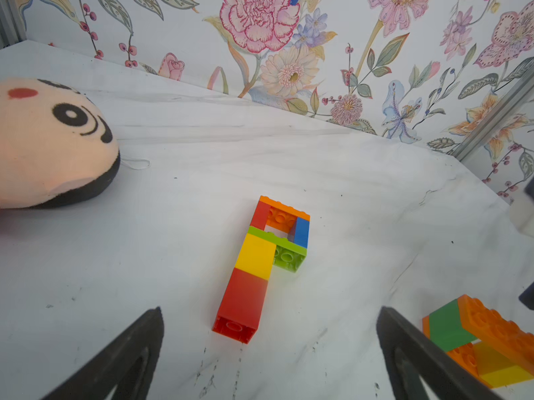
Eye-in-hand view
- Distance of the pink plush doll from the lens in cm?
- Roughly 16.1 cm
- How far does the hand need to go straight ahead to be even with the orange brick @ (x=498, y=332) in cm?
- Roughly 5.8 cm
- Would the jaws have to travel up or down in the wrist-cam image to be aimed directly at the pink plush doll?
- Up
- how far should the hand go to the side and up or down to be in front of the orange brick @ (x=498, y=332)
Measure in cm.
- Right: 19.2 cm, down: 9.5 cm
- is the gripper right of the pink plush doll
Reply YES or NO.
- YES
- In the direction the fingers point, how far is the yellow brick @ (x=255, y=260) ahead of the jaws in cm?
- Roughly 9.1 cm
- sideways move needed to align with the yellow brick @ (x=255, y=260) in cm?
- Left: 1.4 cm
